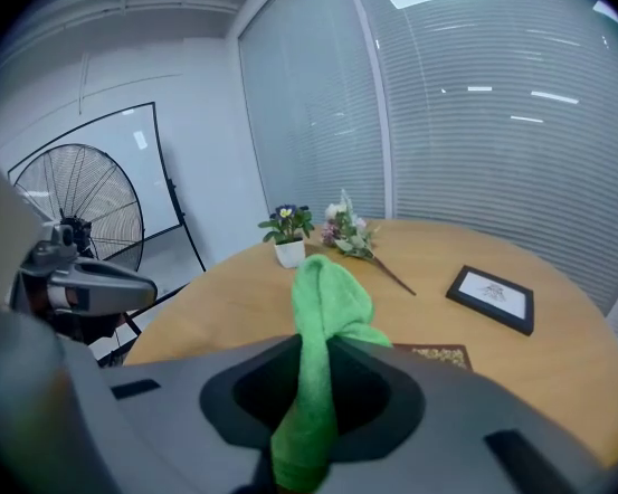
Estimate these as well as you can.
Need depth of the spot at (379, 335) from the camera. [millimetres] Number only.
102
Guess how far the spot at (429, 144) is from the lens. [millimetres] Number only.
464
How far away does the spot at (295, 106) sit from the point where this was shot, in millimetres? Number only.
809
